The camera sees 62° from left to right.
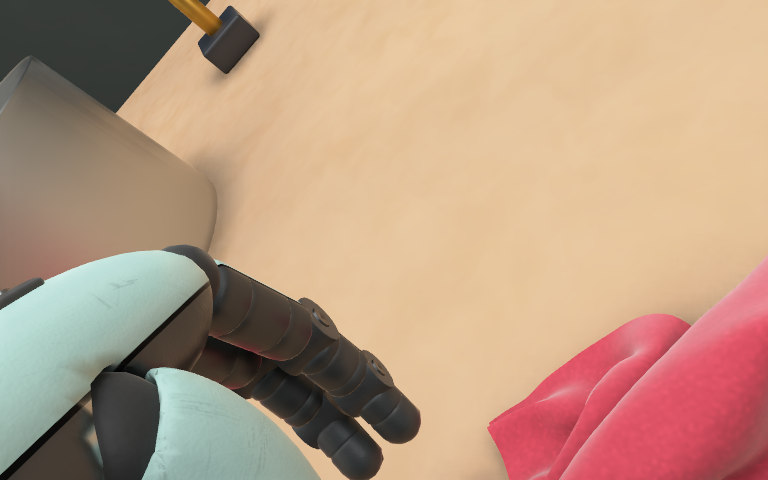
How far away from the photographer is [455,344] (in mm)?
285

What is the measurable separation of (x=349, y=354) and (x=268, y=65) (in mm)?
546

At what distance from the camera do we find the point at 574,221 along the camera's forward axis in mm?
276

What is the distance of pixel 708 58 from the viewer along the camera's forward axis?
0.273 metres

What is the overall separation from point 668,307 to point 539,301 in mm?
53

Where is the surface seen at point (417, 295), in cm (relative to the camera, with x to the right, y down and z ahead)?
(1.7, 2.7, 31.8)

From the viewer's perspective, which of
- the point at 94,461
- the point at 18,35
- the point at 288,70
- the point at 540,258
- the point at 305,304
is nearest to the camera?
the point at 94,461

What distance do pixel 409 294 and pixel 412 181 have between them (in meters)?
0.079

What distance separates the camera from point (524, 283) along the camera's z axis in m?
0.277

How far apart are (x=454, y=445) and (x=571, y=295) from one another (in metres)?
0.076

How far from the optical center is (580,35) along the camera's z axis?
339mm

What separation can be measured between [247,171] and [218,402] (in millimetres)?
480

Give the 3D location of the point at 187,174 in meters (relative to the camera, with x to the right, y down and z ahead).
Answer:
(-0.166, -0.055, 0.544)

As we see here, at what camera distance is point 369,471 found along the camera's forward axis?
161mm

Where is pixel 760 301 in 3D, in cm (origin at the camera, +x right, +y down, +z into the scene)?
(10.4, 1.7, 17.7)

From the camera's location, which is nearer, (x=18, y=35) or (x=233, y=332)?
(x=233, y=332)

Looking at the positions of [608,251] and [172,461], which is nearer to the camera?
[172,461]

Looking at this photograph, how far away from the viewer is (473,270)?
301 millimetres

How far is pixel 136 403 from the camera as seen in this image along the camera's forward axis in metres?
0.074

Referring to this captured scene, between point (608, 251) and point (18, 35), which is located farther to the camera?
point (18, 35)

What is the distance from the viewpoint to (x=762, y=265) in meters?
0.192

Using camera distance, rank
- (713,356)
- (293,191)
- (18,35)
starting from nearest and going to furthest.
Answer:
(713,356) → (293,191) → (18,35)

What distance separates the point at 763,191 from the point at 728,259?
0.092 ft
